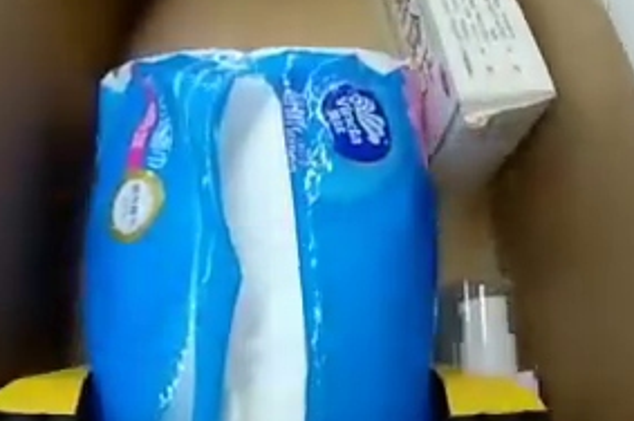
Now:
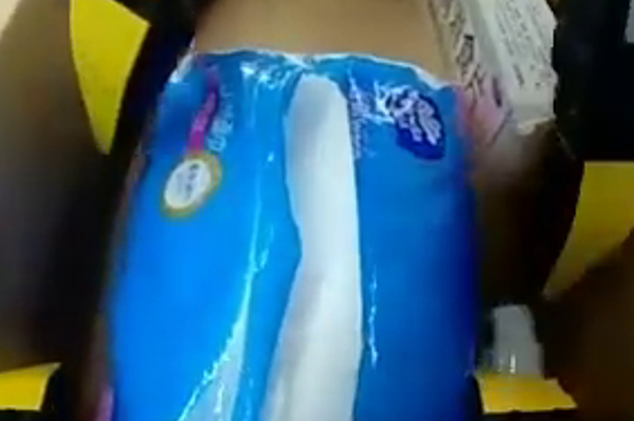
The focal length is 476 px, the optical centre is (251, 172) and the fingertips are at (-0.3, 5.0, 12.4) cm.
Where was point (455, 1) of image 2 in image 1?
out of view
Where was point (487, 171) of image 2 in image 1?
[443, 162]
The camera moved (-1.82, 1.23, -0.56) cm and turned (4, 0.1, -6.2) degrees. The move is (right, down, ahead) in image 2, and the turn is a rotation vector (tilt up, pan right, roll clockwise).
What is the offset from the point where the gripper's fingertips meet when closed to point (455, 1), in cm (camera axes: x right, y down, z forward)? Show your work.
In image 1: out of view, so can't triangulate
Depth by eye ≈ 14.7 cm
Right of the camera ≈ 7.1 cm
Down from the camera ≈ -6.0 cm
From the fingertips = (right, down, depth) - fingertips = (7.1, -6.0, 14.7) - (-0.3, 5.0, 12.4) = (7.4, -11.0, 2.3) cm
Is that point where the fingertips would close? no
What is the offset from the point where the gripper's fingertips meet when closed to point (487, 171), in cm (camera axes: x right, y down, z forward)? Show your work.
In image 1: (443, 162)
Lens distortion: too large to triangulate
Depth by eye ≈ 12.9 cm
Right of the camera ≈ 7.0 cm
Down from the camera ≈ 0.0 cm
From the fingertips = (right, down, depth) - fingertips = (7.0, 0.0, 12.9) - (-0.3, 5.0, 12.4) = (7.3, -5.0, 0.5) cm
Is that point where the fingertips would close? no
